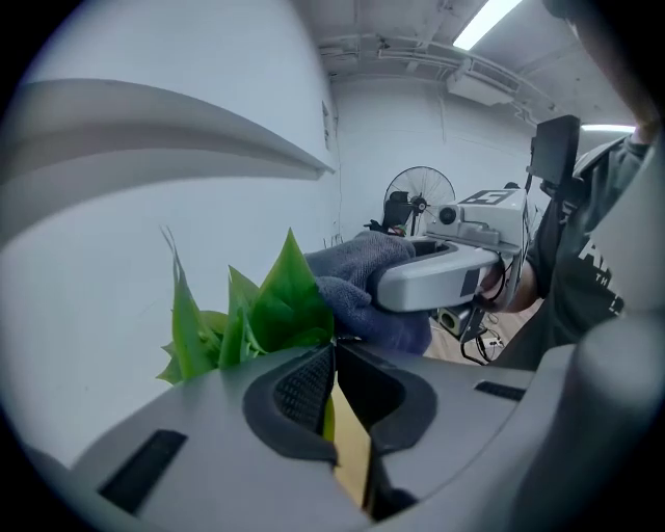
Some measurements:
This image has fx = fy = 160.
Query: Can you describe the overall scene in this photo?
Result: A gripper with dark jaws is in the foreground, with green pointed leaves and a greyish-purple fabric item just beyond it. A person in dark clothing on the right holds a white and grey handheld device. Behind them is a white-walled room with a large fan and bright ceiling lights.
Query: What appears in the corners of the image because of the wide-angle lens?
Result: Dark, blacked-out corners
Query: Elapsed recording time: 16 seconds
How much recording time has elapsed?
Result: 16 seconds
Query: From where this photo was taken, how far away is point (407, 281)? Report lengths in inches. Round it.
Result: The distance from the camera to point (407, 281) is 3 inches.
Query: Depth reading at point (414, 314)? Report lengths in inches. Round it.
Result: Point (414, 314) has a depth from the camera of 4 inches.
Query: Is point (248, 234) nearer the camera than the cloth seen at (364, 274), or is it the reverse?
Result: Between point (248, 234) and the cloth seen at (364, 274), the one closer to the camera is the cloth seen at (364, 274).
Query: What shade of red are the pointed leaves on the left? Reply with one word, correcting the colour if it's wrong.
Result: Green
